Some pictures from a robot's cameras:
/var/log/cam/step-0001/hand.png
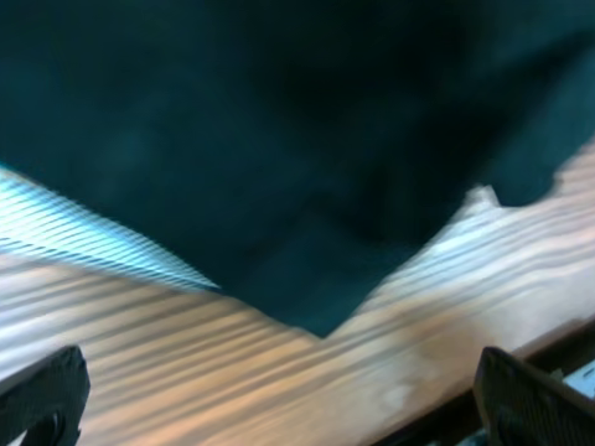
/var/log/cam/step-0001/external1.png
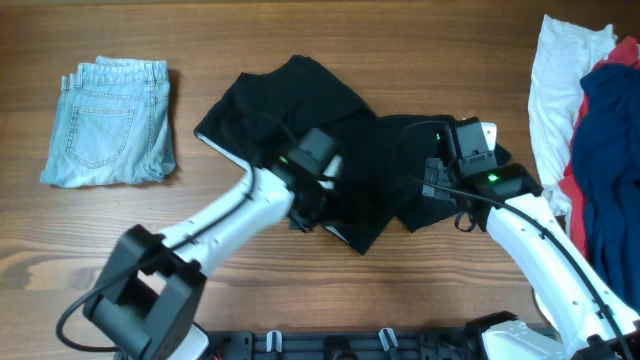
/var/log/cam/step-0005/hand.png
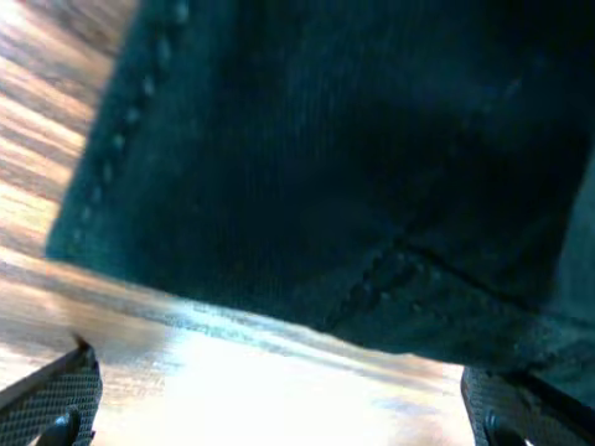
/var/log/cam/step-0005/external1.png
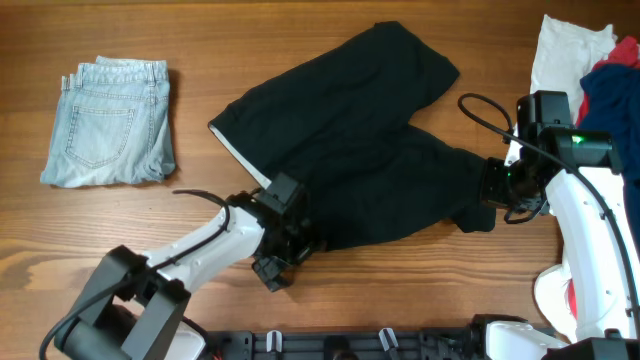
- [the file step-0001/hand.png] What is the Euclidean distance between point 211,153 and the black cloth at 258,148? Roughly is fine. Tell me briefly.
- roughly 17mm
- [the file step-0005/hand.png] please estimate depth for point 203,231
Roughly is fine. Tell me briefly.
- 64mm or so.
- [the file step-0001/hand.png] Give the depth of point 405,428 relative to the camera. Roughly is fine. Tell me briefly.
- Depth: 288mm.
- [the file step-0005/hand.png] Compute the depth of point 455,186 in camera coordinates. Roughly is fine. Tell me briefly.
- I'd say 67mm.
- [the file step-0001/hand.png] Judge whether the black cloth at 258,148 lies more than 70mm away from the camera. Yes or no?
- Yes.
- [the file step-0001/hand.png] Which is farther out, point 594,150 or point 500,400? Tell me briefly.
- I think point 594,150.
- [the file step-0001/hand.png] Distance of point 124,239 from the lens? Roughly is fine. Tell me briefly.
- Point 124,239 sits about 129mm away.
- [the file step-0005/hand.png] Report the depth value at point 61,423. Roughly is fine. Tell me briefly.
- It's about 80mm away.
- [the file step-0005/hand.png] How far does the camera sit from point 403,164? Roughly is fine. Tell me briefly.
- It's roughly 61mm from the lens.
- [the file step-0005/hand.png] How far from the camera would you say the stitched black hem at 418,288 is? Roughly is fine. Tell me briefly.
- 80mm or so.
